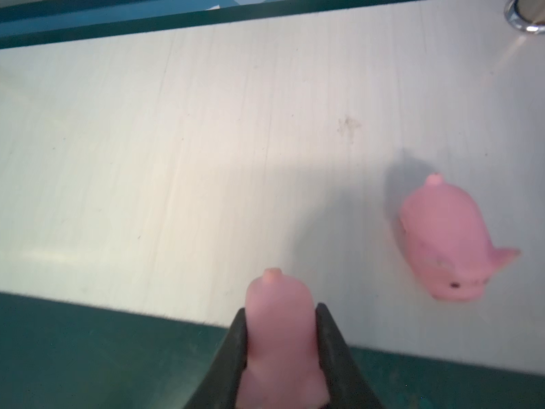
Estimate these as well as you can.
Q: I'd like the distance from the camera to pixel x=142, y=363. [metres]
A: about 0.192 metres
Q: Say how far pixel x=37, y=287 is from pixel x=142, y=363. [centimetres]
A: about 9.3 centimetres
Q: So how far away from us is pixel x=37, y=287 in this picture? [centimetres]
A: about 15.0 centimetres
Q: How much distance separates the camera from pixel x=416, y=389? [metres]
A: about 0.156 metres
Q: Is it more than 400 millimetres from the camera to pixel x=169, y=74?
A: no
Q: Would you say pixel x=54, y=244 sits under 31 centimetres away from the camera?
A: yes
